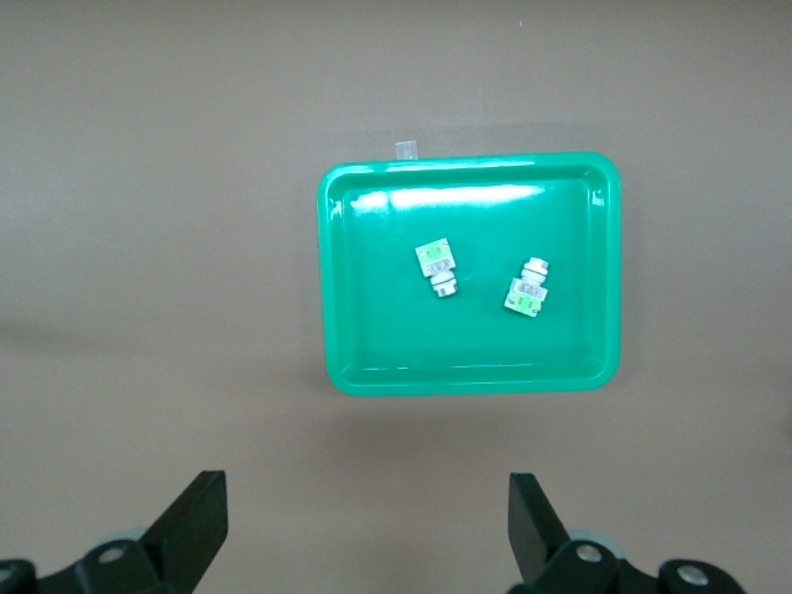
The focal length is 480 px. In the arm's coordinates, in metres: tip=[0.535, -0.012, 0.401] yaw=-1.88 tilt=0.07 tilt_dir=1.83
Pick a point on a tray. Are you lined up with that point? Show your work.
Tray: pixel (397, 339)
Going straight down, the gripper lands at: (412, 310)
Gap right in the picture: about -0.018 m
Gap up in the picture: about -0.035 m
Picture right, in the arm's axes = (cos(yaw), sin(yaw)) = (cos(-1.88), sin(-1.88)) = (-0.304, -0.953)
Picture up, in the arm's axes = (-sin(yaw), cos(yaw)) = (0.953, -0.304)
Move = gap right * picture right + gap up * picture up = -0.018 * (-0.304, -0.953) + (-0.035) * (0.953, -0.304) = (-0.028, 0.028) m
New position = tip + move = (0.535, -0.012) + (-0.028, 0.028) = (0.507, 0.016) m
Distance to move = sqrt((-0.028)^2 + 0.028^2) = 0.040 m
Lined up (within 0.02 m)? 0.040 >= 0.02, so no
